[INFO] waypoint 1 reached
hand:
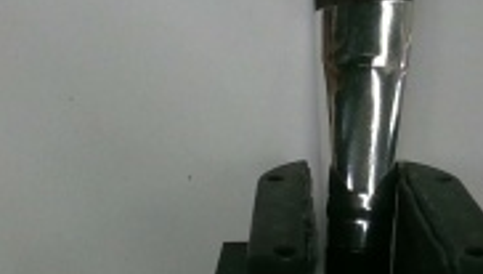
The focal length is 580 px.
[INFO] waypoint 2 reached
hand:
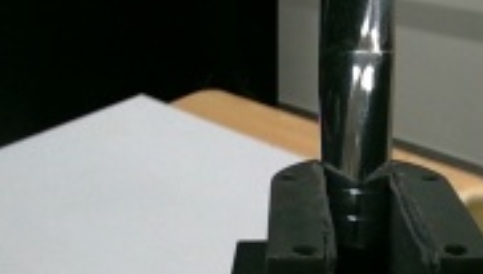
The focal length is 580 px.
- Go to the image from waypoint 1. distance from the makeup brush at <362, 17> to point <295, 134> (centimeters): 3.2
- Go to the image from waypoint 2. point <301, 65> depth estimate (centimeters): 188.6
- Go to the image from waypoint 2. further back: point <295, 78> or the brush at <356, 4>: point <295, 78>
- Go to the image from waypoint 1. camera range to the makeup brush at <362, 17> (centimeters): 8.8
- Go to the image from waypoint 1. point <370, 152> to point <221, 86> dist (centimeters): 4.1
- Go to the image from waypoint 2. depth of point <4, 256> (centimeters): 41.8
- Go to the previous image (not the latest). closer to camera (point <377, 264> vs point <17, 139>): point <377, 264>
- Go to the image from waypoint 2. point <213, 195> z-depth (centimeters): 46.8
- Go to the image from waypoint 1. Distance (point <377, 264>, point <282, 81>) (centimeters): 4.4
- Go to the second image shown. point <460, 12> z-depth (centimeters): 143.0
